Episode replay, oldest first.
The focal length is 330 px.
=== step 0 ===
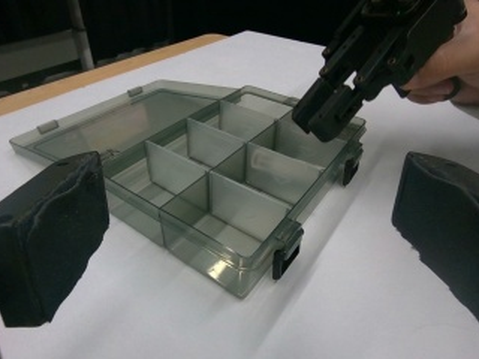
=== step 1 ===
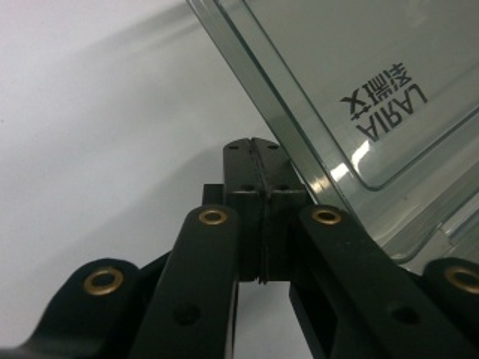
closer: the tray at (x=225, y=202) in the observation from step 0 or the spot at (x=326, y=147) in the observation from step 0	The tray at (x=225, y=202) in the observation from step 0
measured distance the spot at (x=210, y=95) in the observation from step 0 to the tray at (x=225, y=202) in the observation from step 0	232 mm
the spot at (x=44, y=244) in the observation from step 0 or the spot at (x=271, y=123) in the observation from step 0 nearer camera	The spot at (x=44, y=244) in the observation from step 0
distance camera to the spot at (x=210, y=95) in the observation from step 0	421 mm
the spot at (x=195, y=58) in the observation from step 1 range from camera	121 mm
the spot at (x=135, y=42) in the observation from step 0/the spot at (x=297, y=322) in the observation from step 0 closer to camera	The spot at (x=297, y=322) in the observation from step 0
